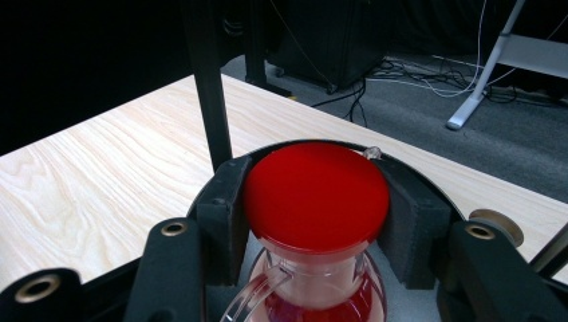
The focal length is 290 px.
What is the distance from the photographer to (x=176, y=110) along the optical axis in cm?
48.0

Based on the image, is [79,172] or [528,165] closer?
[79,172]

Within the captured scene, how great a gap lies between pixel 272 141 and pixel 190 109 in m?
0.164

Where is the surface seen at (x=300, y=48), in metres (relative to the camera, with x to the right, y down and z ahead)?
(0.100, -0.651, 1.696)

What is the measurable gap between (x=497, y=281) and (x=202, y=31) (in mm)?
221

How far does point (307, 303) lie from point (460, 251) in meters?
0.048

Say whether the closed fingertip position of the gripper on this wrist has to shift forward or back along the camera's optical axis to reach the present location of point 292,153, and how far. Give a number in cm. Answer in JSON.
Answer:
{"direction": "back", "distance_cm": 1.9}

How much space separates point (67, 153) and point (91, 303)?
1.385 ft

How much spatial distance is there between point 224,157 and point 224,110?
0.172ft

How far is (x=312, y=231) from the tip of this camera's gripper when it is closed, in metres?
0.041

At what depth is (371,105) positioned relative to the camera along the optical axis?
174.0 centimetres

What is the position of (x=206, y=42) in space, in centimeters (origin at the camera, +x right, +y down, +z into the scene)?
(-5.8, -8.9, 21.8)

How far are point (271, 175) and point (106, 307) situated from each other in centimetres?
5.1

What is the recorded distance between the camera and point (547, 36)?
152.6cm

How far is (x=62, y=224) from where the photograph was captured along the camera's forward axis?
0.306 metres

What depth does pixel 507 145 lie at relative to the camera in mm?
1441

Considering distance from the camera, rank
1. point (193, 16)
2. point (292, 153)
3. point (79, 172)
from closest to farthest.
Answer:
point (292, 153) → point (193, 16) → point (79, 172)

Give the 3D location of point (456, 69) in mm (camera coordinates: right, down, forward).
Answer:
(1158, -614, 1941)

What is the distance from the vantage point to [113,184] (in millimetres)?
351

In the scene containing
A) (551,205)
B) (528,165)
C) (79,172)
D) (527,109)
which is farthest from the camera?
(527,109)

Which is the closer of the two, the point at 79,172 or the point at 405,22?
the point at 79,172

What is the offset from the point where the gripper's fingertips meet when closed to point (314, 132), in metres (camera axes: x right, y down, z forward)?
(0.037, -0.049, 0.321)

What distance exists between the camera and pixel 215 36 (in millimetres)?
223

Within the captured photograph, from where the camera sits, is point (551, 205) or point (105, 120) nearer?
point (551, 205)

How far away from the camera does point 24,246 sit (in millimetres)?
287

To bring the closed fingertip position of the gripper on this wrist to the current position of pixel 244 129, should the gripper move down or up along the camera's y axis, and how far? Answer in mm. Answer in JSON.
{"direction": "up", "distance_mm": 54}

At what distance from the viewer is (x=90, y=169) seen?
372 mm
